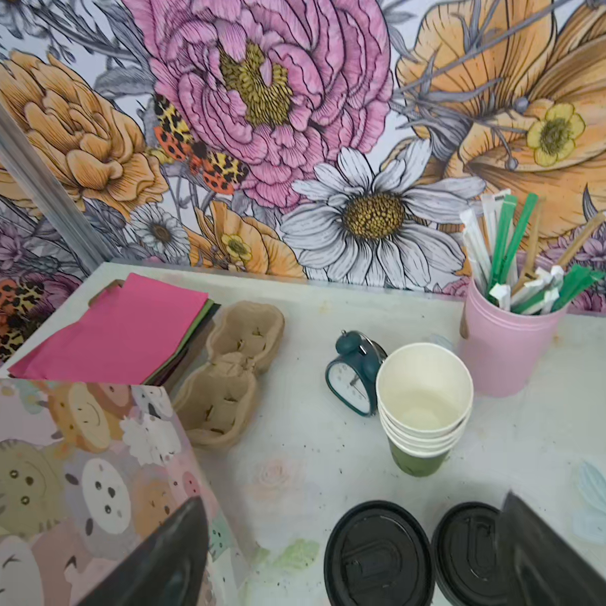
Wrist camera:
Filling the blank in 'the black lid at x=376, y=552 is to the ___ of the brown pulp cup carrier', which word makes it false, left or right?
Left
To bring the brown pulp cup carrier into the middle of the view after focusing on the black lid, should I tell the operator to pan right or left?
Left
